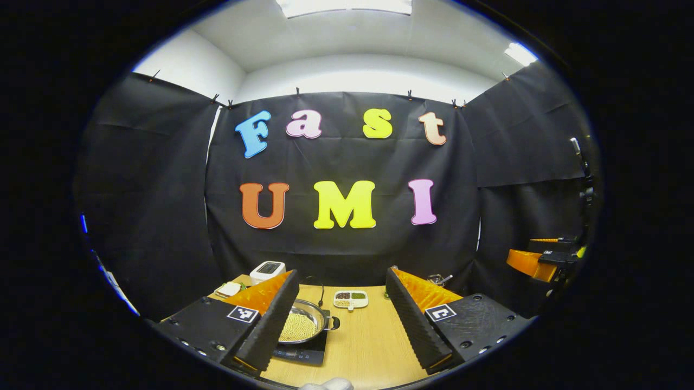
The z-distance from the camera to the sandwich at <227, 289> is 569mm.
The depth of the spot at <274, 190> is 933mm.
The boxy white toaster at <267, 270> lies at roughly 686mm from the camera.
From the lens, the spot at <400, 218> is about 944mm away.
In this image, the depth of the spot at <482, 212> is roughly 867mm.
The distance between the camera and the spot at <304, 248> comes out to 921mm.
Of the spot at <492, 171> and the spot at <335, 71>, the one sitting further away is the spot at <335, 71>.
